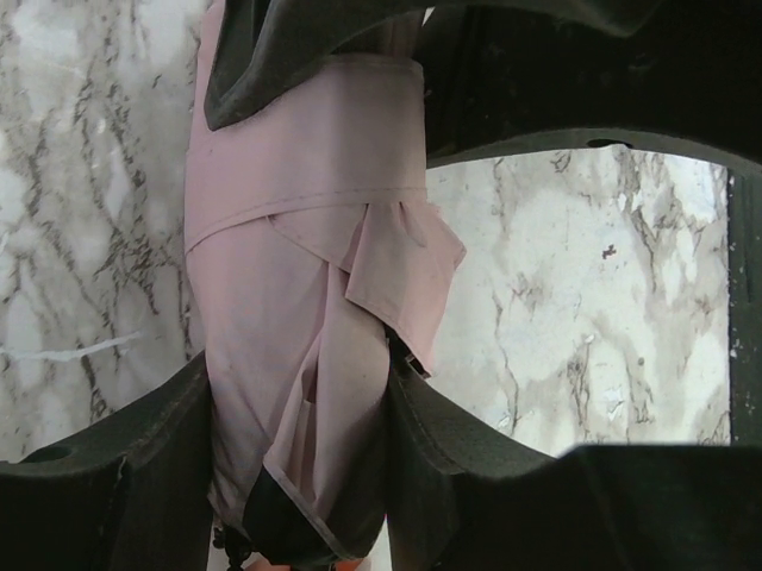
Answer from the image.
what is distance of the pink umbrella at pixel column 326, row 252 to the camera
around 4.1 in
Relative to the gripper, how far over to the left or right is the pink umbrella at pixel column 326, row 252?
0.3 in right
